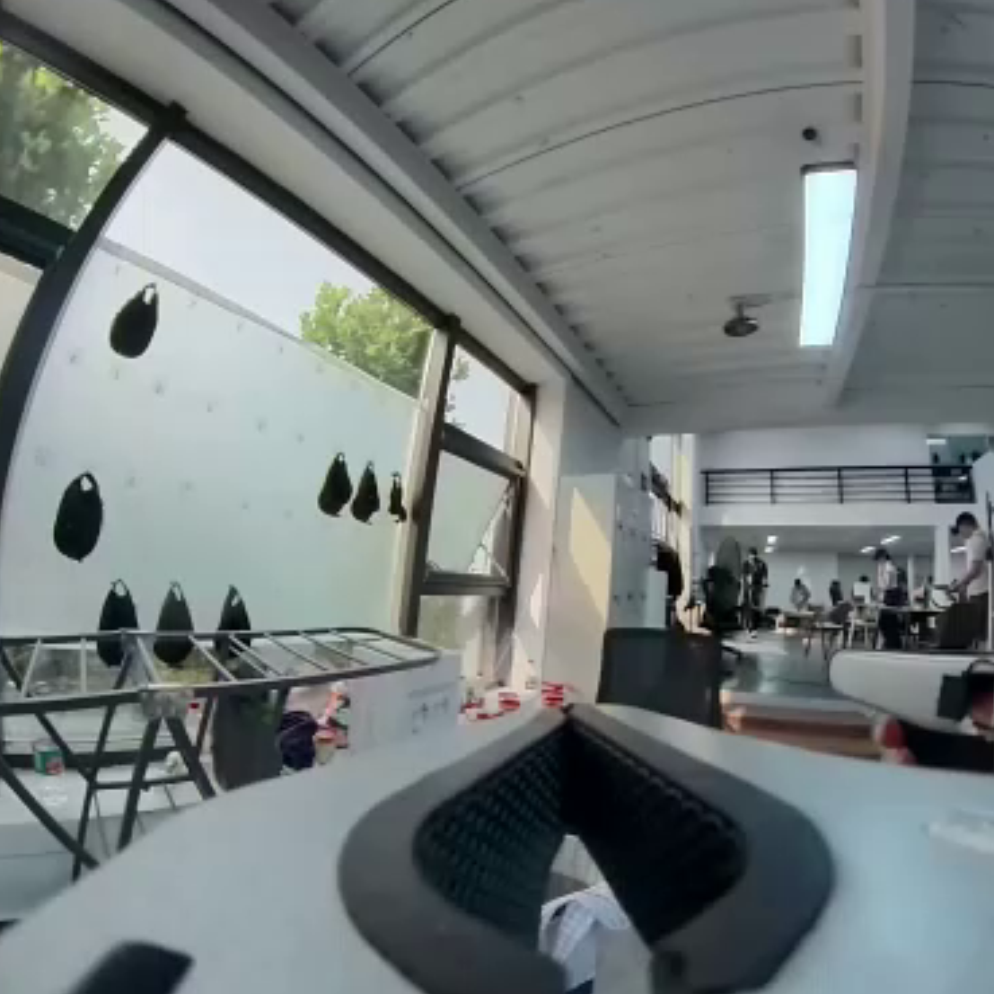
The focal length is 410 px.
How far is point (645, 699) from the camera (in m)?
1.466
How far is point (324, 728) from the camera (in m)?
1.338
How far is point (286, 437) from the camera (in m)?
1.456
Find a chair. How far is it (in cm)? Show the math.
Pixel: (661, 672)
Edges: (601, 663), (724, 678)
Span in pixels = sqrt((724 - 601)**2 + (678 - 663)**2) = 124 px
Real span ~ 48.3 cm
Distance from the camera = focal length * real span / span in pixels = 410 * 48.3 / 124 = 159.7 cm
